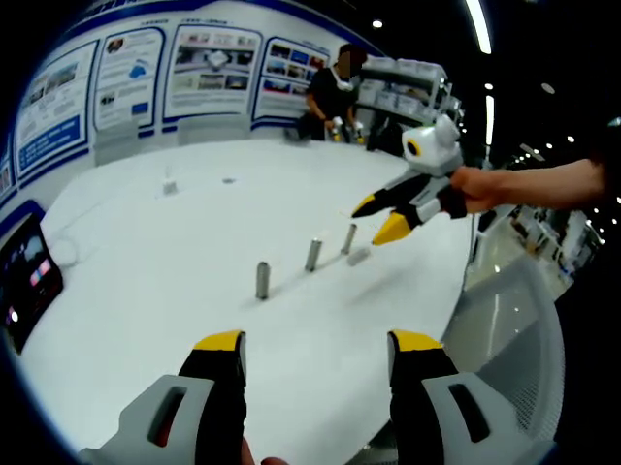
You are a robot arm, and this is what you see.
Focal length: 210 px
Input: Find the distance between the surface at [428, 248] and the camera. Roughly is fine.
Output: 44 centimetres.
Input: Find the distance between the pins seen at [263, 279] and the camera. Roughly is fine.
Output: 23 centimetres.
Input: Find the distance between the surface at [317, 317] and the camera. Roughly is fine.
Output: 24 centimetres.
